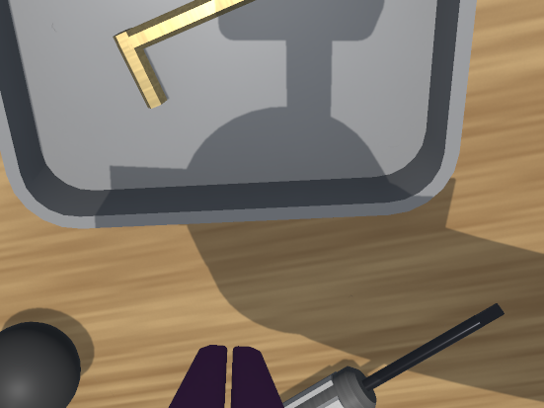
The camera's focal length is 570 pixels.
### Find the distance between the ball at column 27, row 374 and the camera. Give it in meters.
0.219 m

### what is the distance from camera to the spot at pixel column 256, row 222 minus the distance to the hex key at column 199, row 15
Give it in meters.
0.047 m

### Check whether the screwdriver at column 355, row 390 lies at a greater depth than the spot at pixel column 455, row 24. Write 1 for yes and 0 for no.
1

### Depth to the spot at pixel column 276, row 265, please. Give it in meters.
0.244 m

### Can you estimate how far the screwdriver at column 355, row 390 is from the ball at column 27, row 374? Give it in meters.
0.135 m

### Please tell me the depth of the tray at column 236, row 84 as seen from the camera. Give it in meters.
0.205 m

